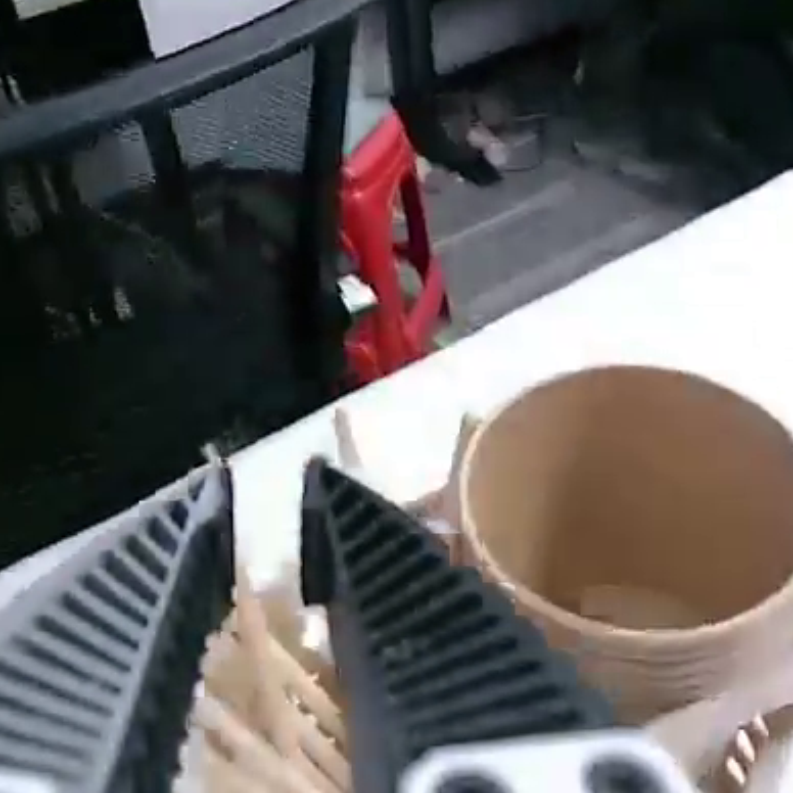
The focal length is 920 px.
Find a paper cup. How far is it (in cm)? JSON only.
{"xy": [646, 514], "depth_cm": 24.4}
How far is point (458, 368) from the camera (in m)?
0.51
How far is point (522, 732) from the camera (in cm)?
7.9
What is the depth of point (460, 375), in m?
0.51
